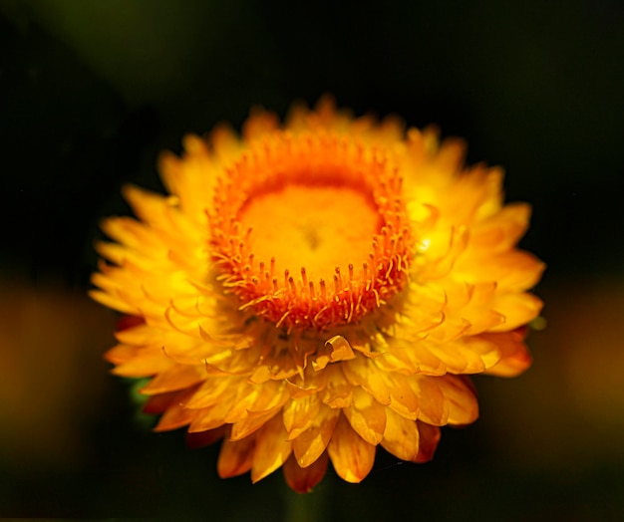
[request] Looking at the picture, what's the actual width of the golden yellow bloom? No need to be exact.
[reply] 50mm.
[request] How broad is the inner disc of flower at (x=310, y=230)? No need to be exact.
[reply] 23mm.
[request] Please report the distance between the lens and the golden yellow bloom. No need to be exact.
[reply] 121mm.
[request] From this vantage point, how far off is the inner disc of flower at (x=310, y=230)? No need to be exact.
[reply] 132mm.
